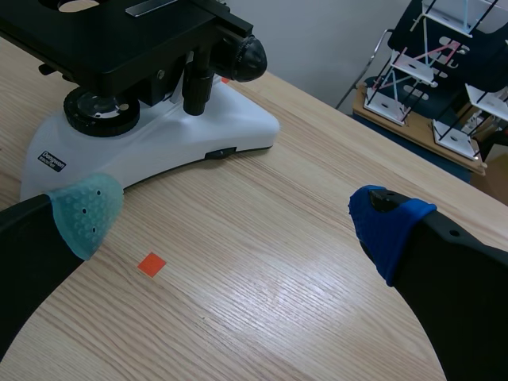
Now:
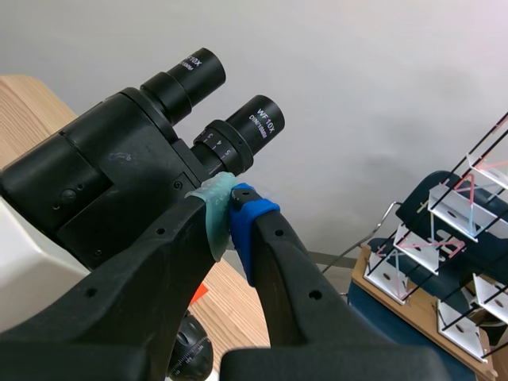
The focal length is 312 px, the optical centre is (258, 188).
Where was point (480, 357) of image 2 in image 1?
[472, 156]
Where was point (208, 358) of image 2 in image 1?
[259, 53]
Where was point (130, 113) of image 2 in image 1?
out of view
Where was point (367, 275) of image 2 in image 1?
[366, 105]
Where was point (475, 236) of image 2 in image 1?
[469, 33]
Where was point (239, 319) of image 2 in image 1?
[266, 95]
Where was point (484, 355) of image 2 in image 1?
[475, 154]
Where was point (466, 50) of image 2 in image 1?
out of view
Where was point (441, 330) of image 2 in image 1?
[438, 140]
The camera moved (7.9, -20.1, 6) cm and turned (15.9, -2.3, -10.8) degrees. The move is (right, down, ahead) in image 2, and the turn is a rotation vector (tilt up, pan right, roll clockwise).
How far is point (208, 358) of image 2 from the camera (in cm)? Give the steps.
Same point in image 1: (259, 53)
Lens distortion: small
Without the rotation = (259, 53) rotated by (-15.9, 2.3, 10.8) degrees = (287, 150)
Shift in y = 150 - 358 = -208 px
Pixels from centre = 150 - 188 = -38 px
Depth = (focal length * move down - pixels from centre * move ahead) / shift = (312 * (-20.1) - (-38) * 6) / (-208) = (-6271.2 - (-228)) / (-208) = -6043.2 / (-208) = 29.1 cm
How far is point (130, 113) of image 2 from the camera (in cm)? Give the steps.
Same point in image 1: out of view, so can't triangulate
Estimated depth ~ 14.9 cm
